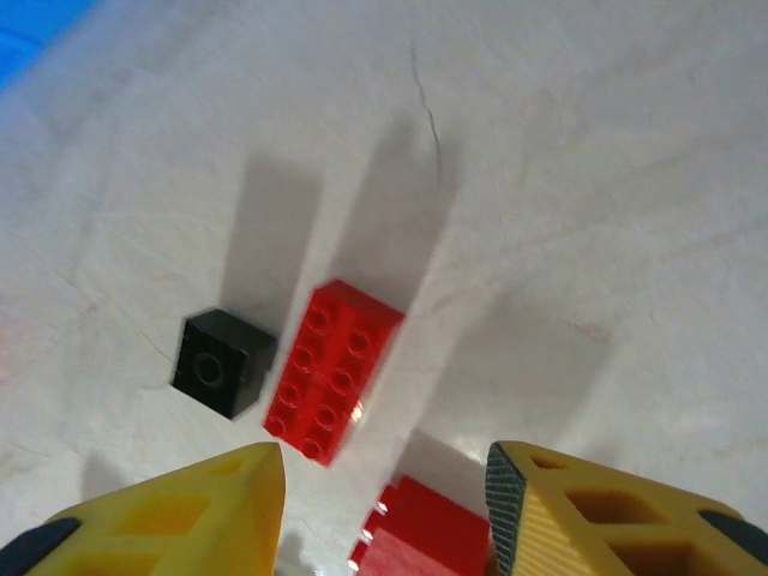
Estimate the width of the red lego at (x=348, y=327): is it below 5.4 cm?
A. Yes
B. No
A
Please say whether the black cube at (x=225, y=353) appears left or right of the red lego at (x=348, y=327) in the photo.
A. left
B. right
A
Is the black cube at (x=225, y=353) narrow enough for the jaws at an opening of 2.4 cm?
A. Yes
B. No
B
